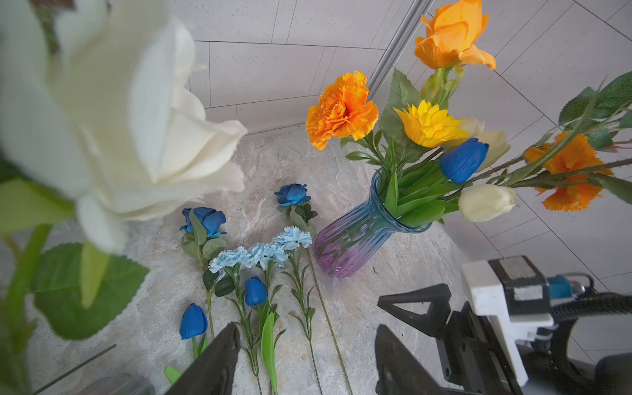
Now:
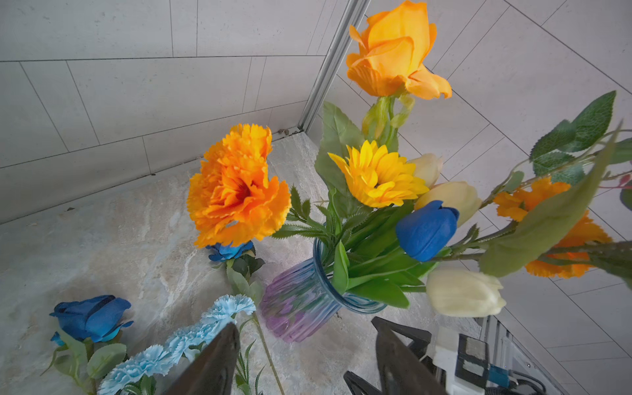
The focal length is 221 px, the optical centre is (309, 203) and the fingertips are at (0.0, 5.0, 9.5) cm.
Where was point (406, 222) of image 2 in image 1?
[448, 153]
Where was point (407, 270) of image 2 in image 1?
[445, 197]
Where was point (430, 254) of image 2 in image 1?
[464, 175]
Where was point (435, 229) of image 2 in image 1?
[470, 155]
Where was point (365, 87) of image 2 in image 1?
[427, 61]
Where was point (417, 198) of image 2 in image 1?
[459, 138]
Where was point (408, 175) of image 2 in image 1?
[453, 127]
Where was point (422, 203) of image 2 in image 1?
[462, 141]
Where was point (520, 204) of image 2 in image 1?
[543, 154]
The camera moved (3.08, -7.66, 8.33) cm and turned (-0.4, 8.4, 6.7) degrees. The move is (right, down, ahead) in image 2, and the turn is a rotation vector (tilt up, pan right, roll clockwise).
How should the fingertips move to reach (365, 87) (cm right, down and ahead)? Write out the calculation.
Match in image 1: (427, 61)
Lens distortion: small, but non-square pixels can throw off triangulation
Estimated depth ~ 18.4 cm
Right of the camera ~ 4.6 cm
Down from the camera ~ -9.0 cm
Offset = (right, down, depth) - fingertips = (4.6, -9.0, 18.4) - (0.0, 5.0, 9.5) = (4.6, -14.0, 8.9) cm
Is that point where the fingertips would close? no
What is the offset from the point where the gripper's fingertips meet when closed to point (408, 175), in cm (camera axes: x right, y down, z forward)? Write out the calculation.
Match in image 1: (453, 127)
Lens distortion: small, but non-square pixels can throw off triangulation
Estimated depth ~ 18.8 cm
Right of the camera ~ 8.4 cm
Down from the camera ~ -2.2 cm
Offset = (right, down, depth) - fingertips = (8.4, -2.2, 18.8) - (0.0, 5.0, 9.5) = (8.4, -7.2, 9.3) cm
Is that point where the fingertips would close? no
